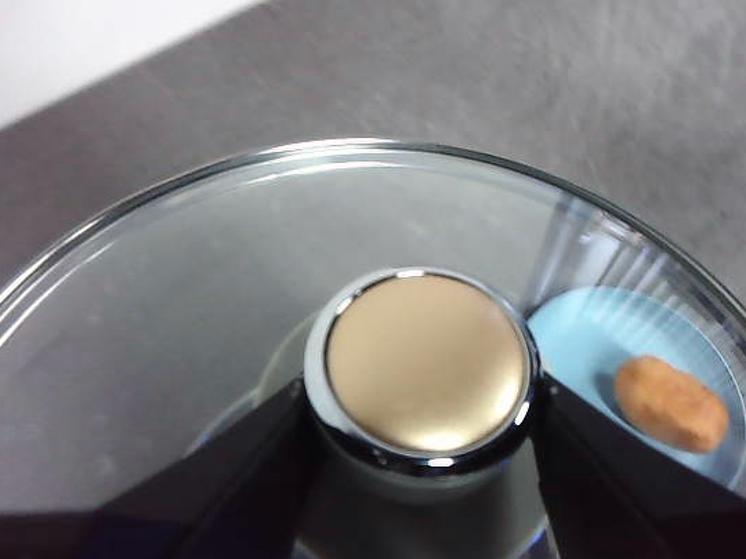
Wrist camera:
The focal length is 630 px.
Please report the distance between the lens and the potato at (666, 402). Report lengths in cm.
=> The potato at (666, 402) sits about 45.7 cm away.
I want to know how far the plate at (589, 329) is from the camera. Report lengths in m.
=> Looks like 0.531 m.
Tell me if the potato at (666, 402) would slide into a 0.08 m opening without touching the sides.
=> yes
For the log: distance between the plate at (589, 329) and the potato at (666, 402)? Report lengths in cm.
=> Somewhere around 9.4 cm.
